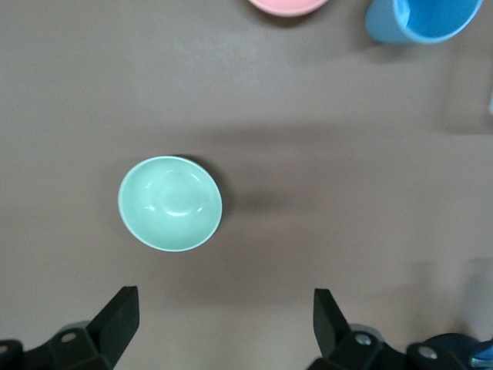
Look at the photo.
- lateral and vertical gripper move to the green bowl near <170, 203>: Left 101 millimeters, then up 2 millimeters
- gripper approach offset of the green bowl: 279 millimeters
- the blue cup near <394, 21> left or right of hand: Right
- the blue cup near <394, 21> approach depth from the gripper tips: 146 millimeters
